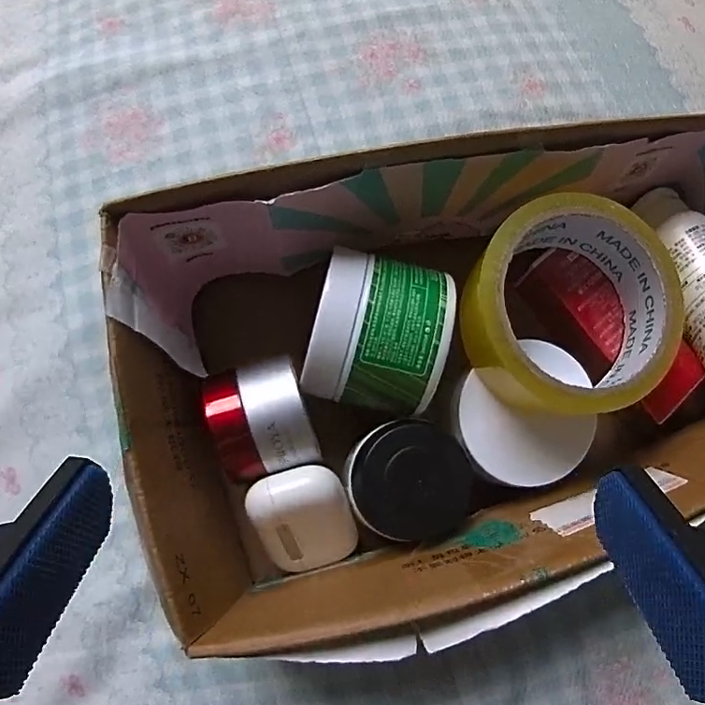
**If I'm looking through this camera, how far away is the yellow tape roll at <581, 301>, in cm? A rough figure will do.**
It's about 27 centimeters away.

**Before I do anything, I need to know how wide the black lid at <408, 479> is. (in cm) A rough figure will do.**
Close to 5 centimeters.

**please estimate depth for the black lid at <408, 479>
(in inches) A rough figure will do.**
9 inches.

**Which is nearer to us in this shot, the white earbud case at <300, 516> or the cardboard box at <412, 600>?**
the cardboard box

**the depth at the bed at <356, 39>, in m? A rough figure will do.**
0.35 meters.

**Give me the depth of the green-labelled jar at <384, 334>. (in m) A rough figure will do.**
Roughly 0.23 meters from the viewpoint.

